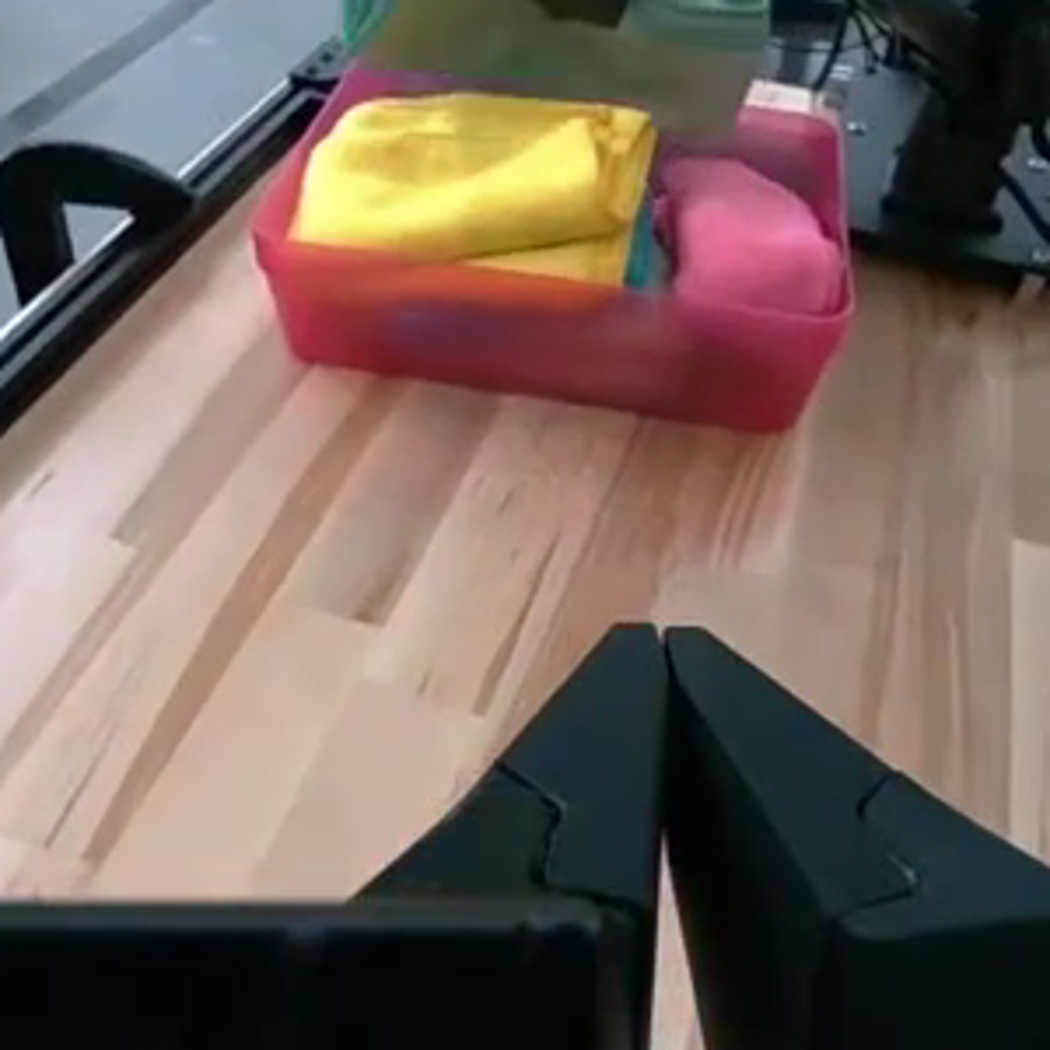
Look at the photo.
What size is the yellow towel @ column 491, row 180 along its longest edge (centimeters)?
14.4 cm
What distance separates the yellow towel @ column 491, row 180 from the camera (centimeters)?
45.8 cm
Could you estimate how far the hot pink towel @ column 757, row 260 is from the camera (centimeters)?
46.5 cm
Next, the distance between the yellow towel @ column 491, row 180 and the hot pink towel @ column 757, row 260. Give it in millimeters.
113 mm
